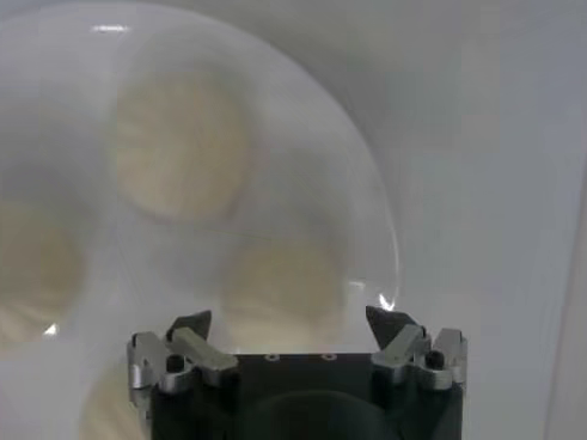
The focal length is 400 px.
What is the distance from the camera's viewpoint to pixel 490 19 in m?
0.317

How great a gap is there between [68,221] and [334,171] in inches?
6.33

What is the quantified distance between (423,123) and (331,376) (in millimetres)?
215

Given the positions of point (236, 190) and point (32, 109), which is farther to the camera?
point (236, 190)

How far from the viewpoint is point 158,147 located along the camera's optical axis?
22.9 centimetres

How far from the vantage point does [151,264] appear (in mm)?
235

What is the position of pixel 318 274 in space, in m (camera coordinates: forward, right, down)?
(0.266, 0.016, 0.037)

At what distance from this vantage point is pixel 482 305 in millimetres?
334

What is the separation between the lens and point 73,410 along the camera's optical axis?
224 millimetres

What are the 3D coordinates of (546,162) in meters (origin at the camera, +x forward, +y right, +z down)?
(0.347, 0.216, -0.049)

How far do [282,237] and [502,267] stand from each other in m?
0.201

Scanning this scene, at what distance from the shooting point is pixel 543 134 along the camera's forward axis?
1.125 ft

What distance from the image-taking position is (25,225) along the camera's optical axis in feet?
0.679

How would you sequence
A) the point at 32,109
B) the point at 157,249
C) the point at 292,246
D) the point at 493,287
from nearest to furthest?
1. the point at 32,109
2. the point at 157,249
3. the point at 292,246
4. the point at 493,287

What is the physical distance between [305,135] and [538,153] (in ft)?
0.727

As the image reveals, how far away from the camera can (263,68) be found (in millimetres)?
231

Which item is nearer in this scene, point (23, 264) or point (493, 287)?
point (23, 264)

